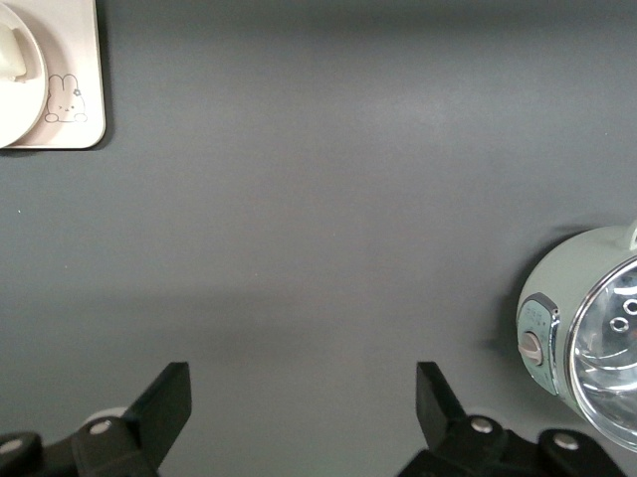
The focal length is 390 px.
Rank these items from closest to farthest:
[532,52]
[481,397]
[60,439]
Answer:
1. [532,52]
2. [481,397]
3. [60,439]

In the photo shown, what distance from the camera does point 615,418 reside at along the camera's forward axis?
44.3cm

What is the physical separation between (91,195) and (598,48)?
27.43 inches

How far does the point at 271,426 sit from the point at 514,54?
0.617 m

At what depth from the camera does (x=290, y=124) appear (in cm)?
51.0

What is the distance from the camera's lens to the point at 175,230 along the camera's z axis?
54.0 centimetres

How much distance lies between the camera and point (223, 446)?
0.589 m

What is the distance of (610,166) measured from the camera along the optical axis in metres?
0.498

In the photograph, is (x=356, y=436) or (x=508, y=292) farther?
(x=356, y=436)

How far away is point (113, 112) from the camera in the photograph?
51.9 centimetres

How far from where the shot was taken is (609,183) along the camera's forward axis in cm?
50.2

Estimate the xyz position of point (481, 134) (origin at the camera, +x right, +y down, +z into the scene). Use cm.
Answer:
(20.9, -13.8, 50.0)

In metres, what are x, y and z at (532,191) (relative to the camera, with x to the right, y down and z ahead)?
(0.281, -0.065, 0.508)

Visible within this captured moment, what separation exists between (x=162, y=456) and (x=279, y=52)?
1.598ft

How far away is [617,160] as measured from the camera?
0.497 metres

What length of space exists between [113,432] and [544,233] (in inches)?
21.61
